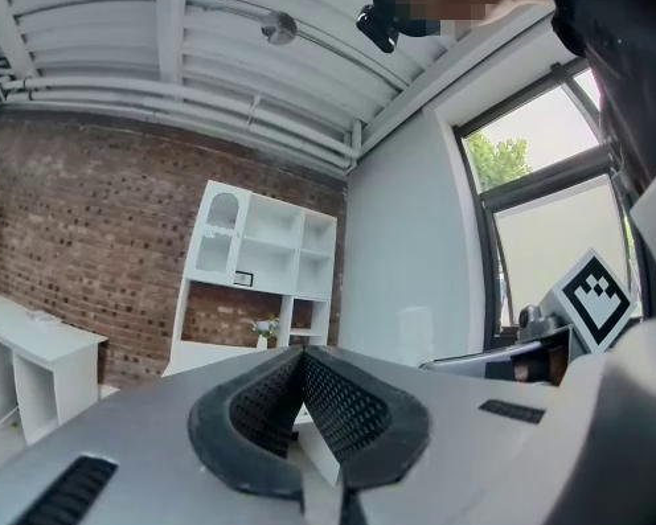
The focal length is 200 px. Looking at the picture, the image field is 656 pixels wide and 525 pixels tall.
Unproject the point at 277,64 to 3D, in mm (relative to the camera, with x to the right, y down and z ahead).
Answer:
(-349, -1549, 1093)

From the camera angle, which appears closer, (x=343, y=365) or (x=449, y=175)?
(x=343, y=365)

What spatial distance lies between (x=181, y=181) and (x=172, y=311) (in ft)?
3.259

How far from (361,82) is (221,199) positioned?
1.462 m

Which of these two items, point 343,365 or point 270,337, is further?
point 270,337

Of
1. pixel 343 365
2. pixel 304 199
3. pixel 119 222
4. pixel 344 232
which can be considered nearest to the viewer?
pixel 343 365

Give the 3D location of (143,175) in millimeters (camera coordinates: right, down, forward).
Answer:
(-1402, -658, 1056)

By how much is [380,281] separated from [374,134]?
1.288 meters

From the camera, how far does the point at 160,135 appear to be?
113.1 cm

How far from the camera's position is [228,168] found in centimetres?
144.4

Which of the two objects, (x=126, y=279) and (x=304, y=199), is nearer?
(x=126, y=279)

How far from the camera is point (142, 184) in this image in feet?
3.443

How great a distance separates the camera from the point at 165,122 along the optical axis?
3.716 feet

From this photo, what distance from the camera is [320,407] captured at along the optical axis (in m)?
0.082

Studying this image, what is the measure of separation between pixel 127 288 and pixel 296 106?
2.059 meters

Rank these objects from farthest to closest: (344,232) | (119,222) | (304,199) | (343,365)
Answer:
(344,232), (304,199), (119,222), (343,365)

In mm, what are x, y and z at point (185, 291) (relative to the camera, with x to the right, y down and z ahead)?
(-881, 199, 1059)

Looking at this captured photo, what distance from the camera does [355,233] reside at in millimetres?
1884

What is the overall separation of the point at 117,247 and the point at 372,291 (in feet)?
6.379

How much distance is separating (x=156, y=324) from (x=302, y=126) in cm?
182.2

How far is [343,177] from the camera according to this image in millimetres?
2112

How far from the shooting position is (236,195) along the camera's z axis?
1.154 meters

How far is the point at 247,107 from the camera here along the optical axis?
1.131 m
